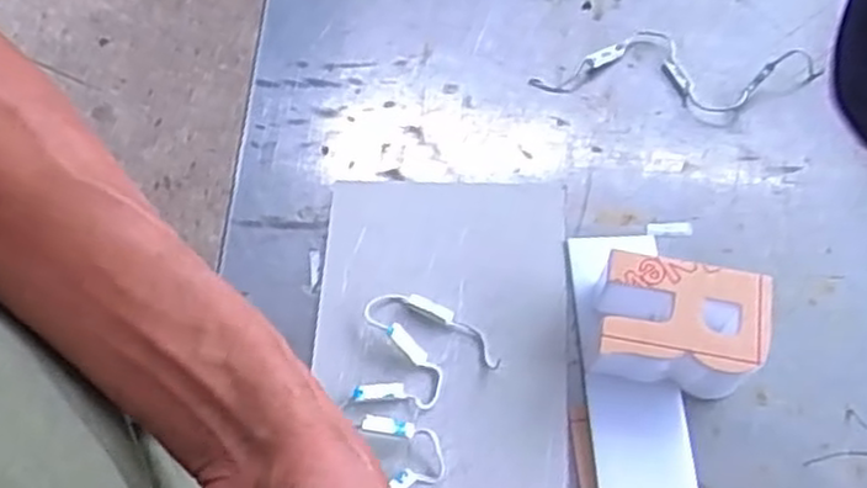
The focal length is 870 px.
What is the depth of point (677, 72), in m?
0.537
